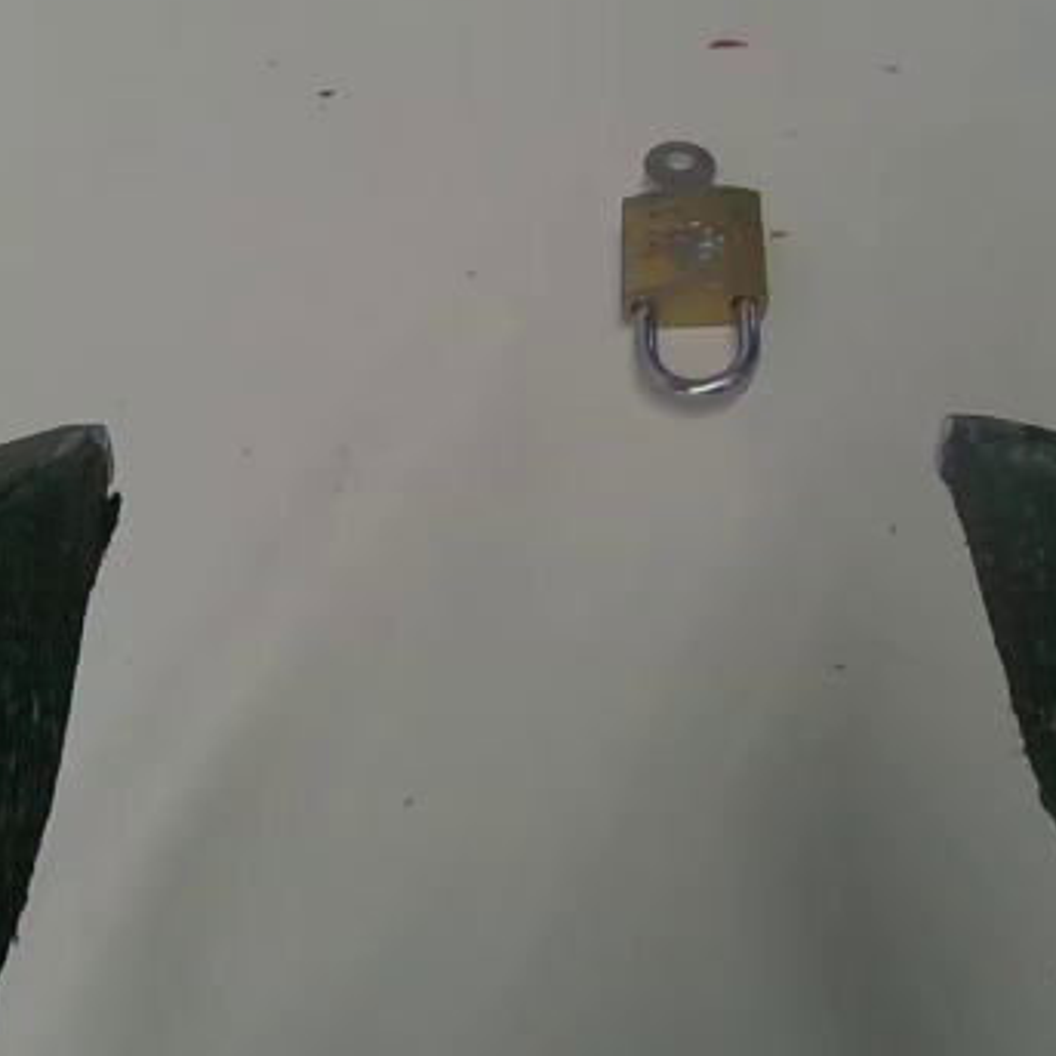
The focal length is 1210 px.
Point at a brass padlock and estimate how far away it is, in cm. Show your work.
Pixel: (691, 235)
Endpoints: (626, 269), (765, 269)
Size in the image = 765 - 626 = 139 px
Real size ≈ 2.1 cm
Distance = focal length * real size / size in the image = 1210 * 2.1 / 139 = 18.3 cm
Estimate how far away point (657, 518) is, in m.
0.17
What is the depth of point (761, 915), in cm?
12.5
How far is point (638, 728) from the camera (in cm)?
15.1
